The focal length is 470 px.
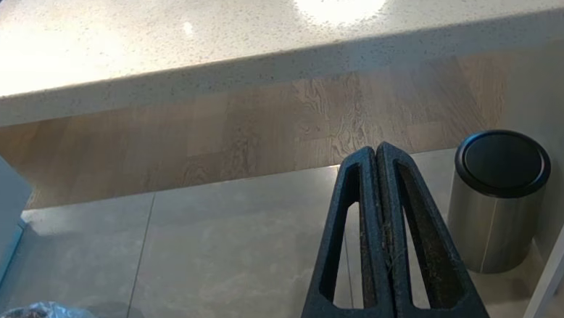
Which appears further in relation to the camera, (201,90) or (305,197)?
(305,197)

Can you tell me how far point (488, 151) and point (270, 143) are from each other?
2.539ft

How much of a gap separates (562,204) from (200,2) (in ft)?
2.82

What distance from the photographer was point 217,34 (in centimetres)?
53.0

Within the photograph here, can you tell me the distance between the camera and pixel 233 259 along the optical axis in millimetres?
1315

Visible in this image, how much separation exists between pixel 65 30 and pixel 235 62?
0.25 metres

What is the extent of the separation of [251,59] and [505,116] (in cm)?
100.5

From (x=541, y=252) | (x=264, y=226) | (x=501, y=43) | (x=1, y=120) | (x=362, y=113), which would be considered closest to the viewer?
(x=501, y=43)

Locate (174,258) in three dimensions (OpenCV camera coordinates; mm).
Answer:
(-300, 284, 1362)

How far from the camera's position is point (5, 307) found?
1.37m

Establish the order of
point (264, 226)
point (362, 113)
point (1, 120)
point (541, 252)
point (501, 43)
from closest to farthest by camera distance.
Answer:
point (501, 43) < point (1, 120) < point (541, 252) < point (264, 226) < point (362, 113)

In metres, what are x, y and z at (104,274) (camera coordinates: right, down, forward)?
(-0.497, 0.330, 1.375)

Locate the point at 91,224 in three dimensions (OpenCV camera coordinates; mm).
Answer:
(-580, 206, 1515)

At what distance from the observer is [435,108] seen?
1.55m

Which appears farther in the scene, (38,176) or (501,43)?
(38,176)

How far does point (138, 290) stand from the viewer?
4.316ft

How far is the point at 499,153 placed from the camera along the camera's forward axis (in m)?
1.00

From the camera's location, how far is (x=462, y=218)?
1.06 m

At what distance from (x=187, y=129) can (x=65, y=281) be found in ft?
2.06

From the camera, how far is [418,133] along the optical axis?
1.49 meters

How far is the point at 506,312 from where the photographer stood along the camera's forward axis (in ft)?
3.42

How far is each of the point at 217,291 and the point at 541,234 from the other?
85.0 cm
